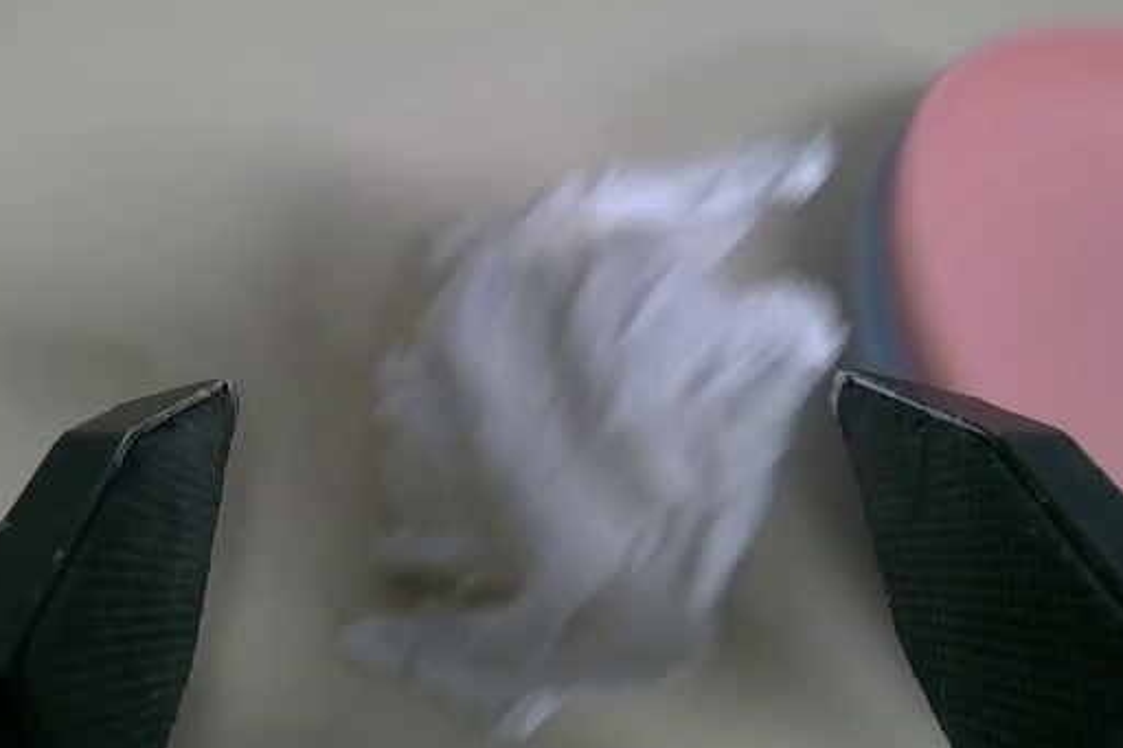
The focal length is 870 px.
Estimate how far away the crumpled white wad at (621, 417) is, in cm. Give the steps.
True size ≈ 4.8 cm
Opposite edges: (417, 324), (772, 486)
Apparent size = √((772 − 417)² + (486 − 324)²) = 390 px
Distance = focal length × true size / apparent size = 870 × 4.8 / 390 = 10.7 cm
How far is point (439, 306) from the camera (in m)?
0.113
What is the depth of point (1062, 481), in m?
0.068
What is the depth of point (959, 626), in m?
0.077
